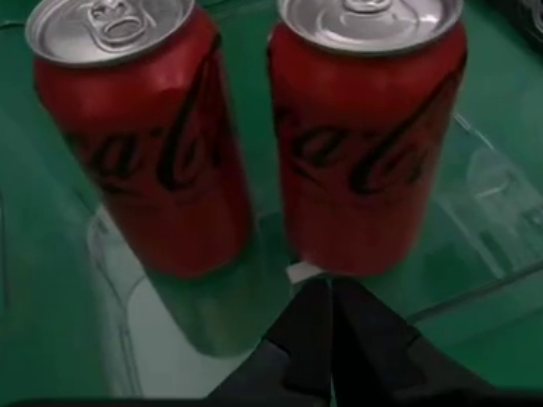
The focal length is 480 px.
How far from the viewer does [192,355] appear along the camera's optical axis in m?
0.211

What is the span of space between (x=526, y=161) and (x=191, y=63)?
0.202m

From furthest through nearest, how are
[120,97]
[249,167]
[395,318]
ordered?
1. [249,167]
2. [120,97]
3. [395,318]

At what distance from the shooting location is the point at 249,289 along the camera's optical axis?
0.228 m

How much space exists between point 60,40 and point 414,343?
0.442 ft

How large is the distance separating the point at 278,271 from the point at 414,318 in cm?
6.6

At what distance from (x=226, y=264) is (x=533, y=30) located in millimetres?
265

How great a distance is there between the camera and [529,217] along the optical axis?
24.1 centimetres

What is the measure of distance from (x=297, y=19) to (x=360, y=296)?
0.287ft

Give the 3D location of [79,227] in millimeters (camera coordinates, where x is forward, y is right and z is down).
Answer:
(260, -105, 13)

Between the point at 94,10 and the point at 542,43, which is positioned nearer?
the point at 94,10

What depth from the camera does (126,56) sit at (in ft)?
0.454

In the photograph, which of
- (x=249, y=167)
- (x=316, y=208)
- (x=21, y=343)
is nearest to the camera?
(x=316, y=208)

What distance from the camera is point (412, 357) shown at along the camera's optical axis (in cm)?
6.8

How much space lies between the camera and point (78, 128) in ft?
0.497

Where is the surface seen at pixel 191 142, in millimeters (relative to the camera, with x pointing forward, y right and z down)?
(162, -27, -20)

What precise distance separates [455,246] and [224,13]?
10.06 inches

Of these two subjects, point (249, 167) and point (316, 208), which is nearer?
point (316, 208)

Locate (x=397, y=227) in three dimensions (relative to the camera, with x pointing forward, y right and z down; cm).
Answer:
(19.1, 5.0, 1.0)

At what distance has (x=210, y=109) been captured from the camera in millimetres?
162

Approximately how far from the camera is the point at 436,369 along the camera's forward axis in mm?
64

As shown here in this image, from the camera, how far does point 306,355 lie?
0.227 feet

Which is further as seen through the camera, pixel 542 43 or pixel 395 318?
pixel 542 43
